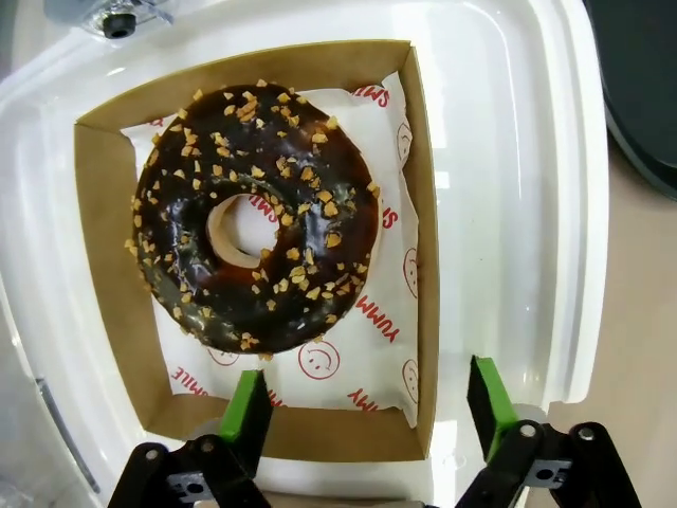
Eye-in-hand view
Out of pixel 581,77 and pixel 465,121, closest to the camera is pixel 581,77.
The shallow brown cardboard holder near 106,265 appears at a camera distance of 139 mm.
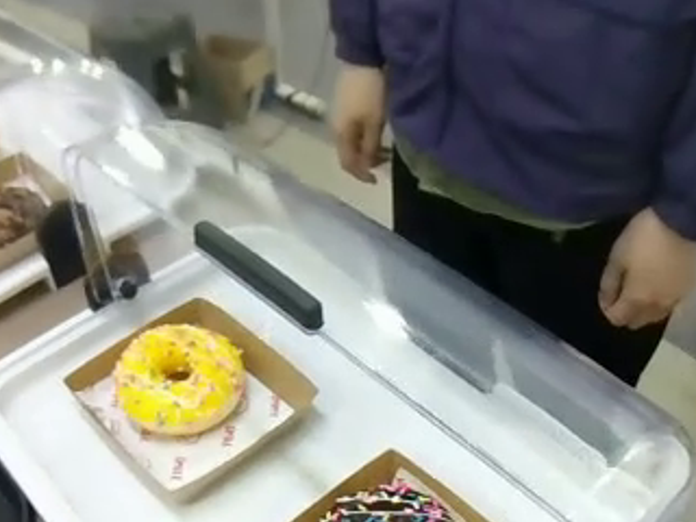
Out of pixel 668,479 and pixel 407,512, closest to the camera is pixel 668,479.
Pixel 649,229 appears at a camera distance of 617 mm.
